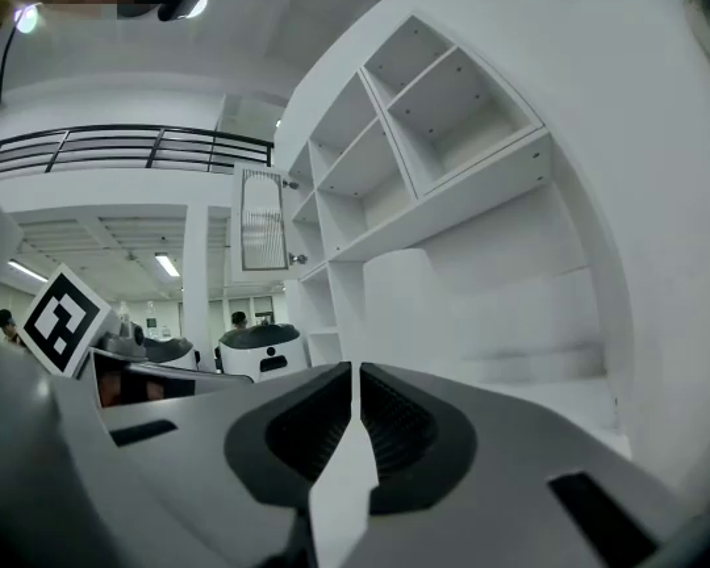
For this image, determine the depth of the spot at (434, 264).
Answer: I'd say 25 inches.
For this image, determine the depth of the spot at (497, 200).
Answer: I'd say 16 inches.
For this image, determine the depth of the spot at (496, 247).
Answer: I'd say 19 inches.
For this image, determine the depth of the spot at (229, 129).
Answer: I'd say 115 inches.
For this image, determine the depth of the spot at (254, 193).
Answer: I'd say 33 inches.
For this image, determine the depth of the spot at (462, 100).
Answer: I'd say 15 inches.
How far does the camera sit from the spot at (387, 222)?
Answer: 18 inches, roughly.
